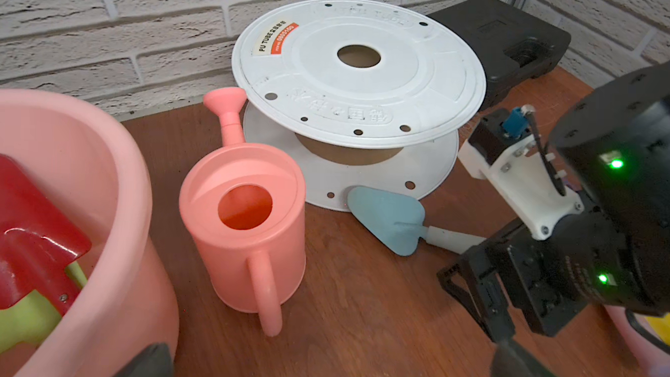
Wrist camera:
Could you work out how far sideways the hand has to go to line up with the pink watering can in centimeters?
Answer: 7.1 left
How far does the hand need to go straight ahead to be even with the pink watering can in centimeters? Leave out the unit.
Answer: 16.4
